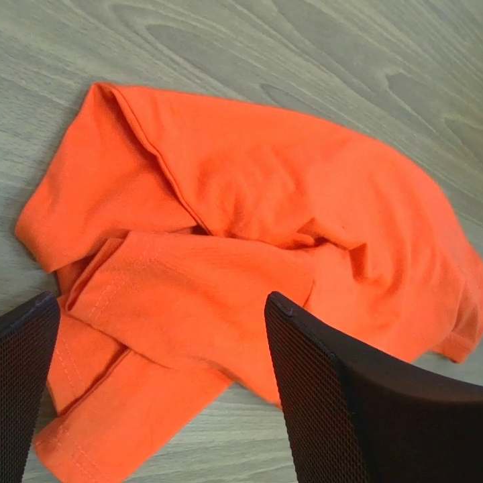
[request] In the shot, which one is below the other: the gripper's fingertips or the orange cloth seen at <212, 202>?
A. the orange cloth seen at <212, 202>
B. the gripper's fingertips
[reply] B.
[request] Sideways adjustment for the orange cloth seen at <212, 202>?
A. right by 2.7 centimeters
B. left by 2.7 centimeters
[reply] A.
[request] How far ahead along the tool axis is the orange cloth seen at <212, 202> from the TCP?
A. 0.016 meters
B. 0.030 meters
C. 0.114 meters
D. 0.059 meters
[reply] C.
